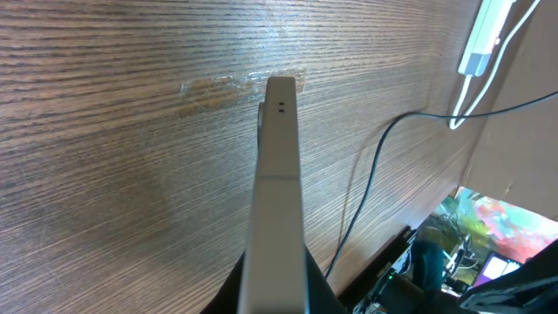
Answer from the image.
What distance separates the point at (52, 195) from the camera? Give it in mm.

About 114 mm.

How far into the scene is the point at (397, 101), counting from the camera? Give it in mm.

Approximately 307 mm.

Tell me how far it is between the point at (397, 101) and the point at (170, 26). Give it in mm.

Roughly 256 mm in a straight line.

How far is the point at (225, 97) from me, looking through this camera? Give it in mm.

153 mm.

